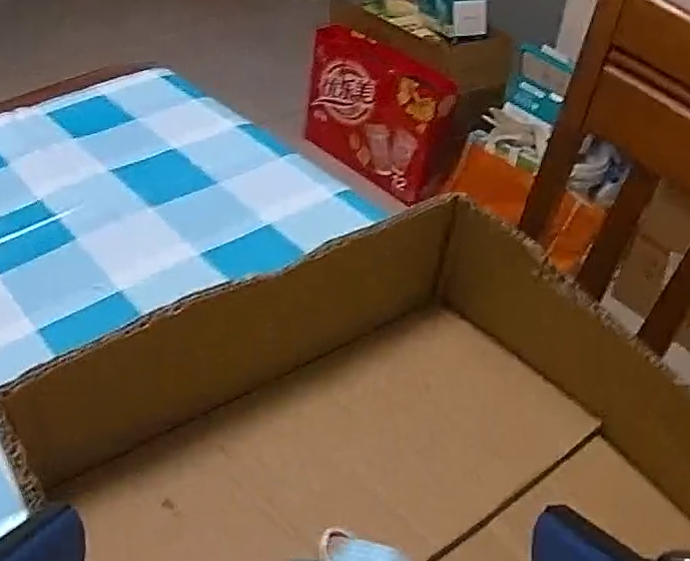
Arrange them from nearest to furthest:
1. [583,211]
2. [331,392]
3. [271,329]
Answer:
[271,329] < [331,392] < [583,211]

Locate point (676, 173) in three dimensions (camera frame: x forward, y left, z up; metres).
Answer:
(0.616, -0.294, 0.098)

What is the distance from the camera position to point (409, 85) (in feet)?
5.42

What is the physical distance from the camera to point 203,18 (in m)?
2.60

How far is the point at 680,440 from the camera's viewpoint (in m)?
0.31

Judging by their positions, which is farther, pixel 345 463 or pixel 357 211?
pixel 357 211

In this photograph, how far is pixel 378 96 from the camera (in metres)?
1.74

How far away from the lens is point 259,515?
0.30m

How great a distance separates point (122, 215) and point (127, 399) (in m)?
0.20

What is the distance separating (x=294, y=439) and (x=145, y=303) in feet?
0.42

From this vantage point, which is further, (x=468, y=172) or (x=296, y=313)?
(x=468, y=172)

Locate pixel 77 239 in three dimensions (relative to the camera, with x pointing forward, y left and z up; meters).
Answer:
(0.437, 0.163, 0.026)

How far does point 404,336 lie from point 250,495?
0.12 meters

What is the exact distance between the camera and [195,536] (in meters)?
0.29

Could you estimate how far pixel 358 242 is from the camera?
1.114ft

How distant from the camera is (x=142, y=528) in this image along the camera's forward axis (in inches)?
11.24

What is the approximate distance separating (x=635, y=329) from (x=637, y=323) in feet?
0.07

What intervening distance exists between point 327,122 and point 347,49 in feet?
0.70

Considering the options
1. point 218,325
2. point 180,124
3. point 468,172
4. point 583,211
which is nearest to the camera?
point 218,325

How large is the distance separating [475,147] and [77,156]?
3.893ft

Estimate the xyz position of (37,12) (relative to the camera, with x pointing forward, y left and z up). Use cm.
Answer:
(258.8, 116.7, 105.3)

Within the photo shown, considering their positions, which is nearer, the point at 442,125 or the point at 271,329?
the point at 271,329

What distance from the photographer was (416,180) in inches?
69.21
